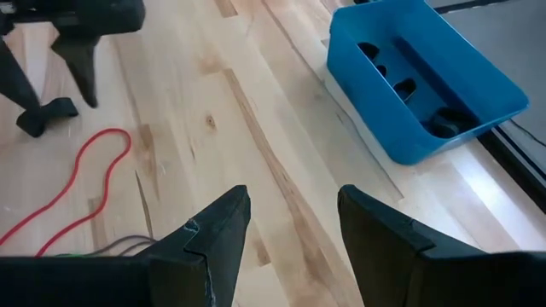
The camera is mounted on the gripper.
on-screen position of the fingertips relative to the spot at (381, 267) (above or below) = above
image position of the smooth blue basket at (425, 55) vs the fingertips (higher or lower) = higher
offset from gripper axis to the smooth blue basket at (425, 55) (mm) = right 182, up 47
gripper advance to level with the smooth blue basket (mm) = 271
